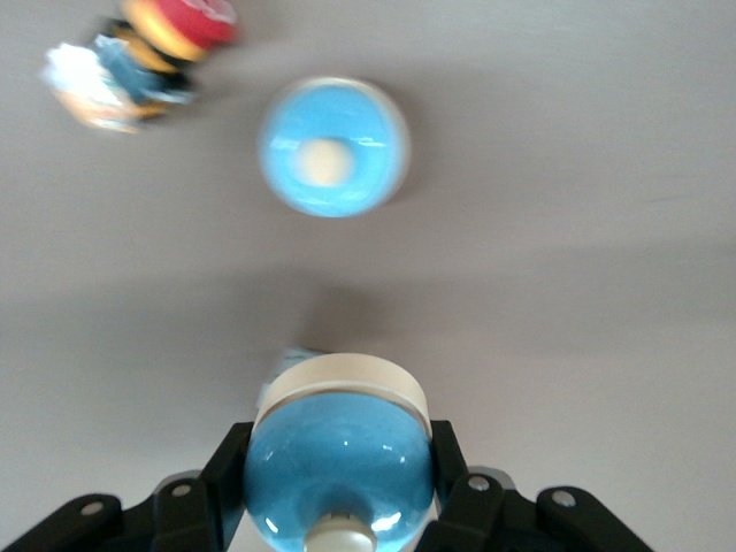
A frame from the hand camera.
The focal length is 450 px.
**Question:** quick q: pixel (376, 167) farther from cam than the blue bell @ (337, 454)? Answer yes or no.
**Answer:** yes

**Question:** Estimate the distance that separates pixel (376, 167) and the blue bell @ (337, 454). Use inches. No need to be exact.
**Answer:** About 5 in.

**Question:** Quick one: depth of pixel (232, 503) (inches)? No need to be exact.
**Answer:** That's 5 in.

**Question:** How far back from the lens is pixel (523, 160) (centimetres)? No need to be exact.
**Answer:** 21 cm.

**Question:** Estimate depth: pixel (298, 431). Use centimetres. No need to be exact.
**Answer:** Depth: 12 cm.

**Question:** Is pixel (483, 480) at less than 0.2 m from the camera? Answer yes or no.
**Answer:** yes

